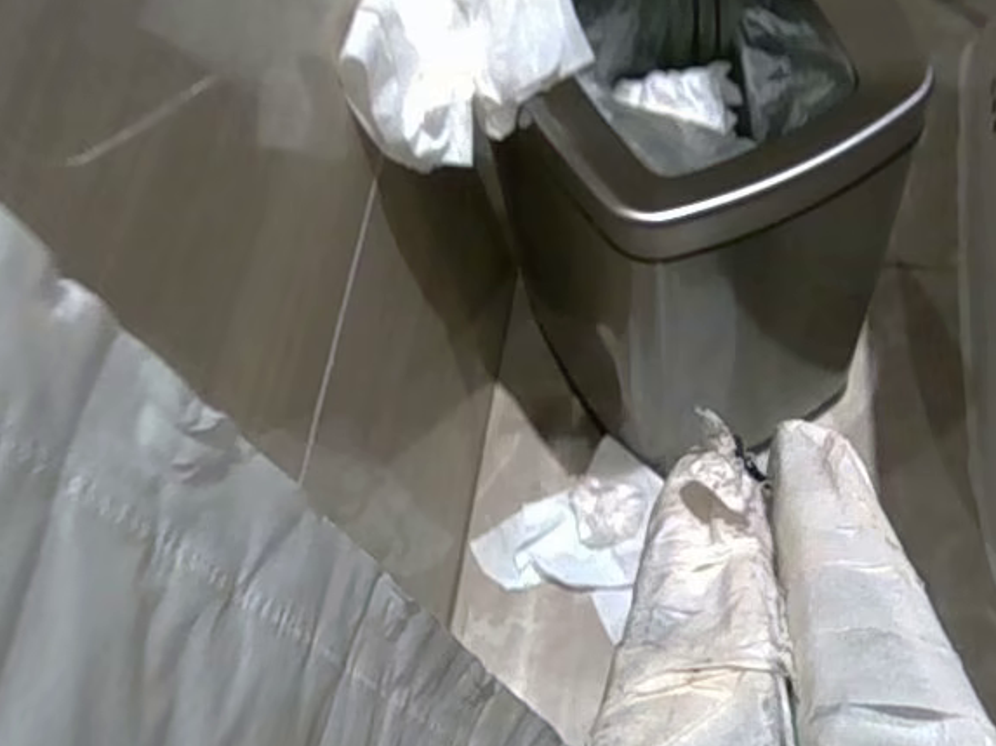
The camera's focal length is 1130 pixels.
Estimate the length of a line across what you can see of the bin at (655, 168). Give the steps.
Physical size ~ 21.3 cm
Opposite edges: (498, 190), (918, 132)
Apparent size = sqrt((918 - 498)**2 + (190 - 132)**2) = 424 px
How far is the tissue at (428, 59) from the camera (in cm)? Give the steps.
Physical size ~ 10.5 cm
Opposite edges: (344, 86), (576, 14)
Apparent size = sqrt((576 - 344)**2 + (86 - 14)**2) = 243 px
Distance = focal length * physical size / apparent size = 1130 * 10.5 / 243 = 48.8 cm
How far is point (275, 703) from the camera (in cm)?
23.0
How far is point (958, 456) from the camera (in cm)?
79.7
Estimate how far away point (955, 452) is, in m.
0.798
